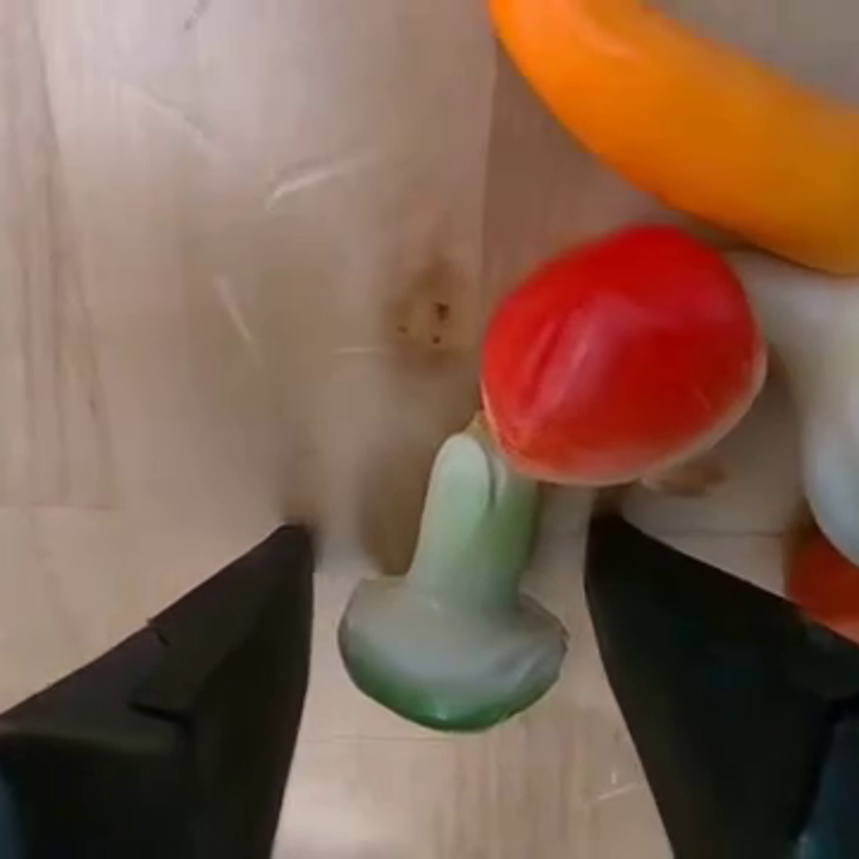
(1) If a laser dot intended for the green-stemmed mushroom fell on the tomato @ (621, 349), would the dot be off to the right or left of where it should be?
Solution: right
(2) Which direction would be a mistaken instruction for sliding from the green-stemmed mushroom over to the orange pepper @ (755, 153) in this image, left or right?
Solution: left
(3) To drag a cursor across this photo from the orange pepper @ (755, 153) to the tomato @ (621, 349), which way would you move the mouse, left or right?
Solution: left
